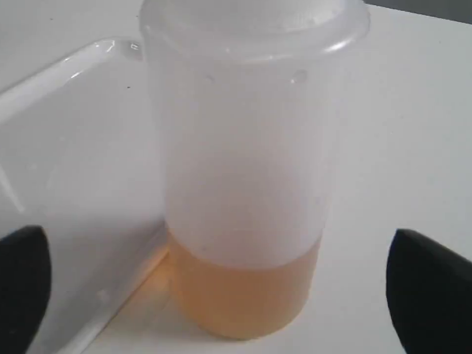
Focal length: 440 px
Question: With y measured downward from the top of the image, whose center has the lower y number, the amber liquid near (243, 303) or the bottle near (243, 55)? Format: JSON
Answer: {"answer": "the bottle"}

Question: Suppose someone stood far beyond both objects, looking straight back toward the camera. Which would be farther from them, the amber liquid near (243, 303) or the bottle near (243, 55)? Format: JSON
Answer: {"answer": "the bottle"}

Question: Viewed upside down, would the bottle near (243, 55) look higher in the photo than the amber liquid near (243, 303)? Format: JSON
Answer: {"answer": "no"}

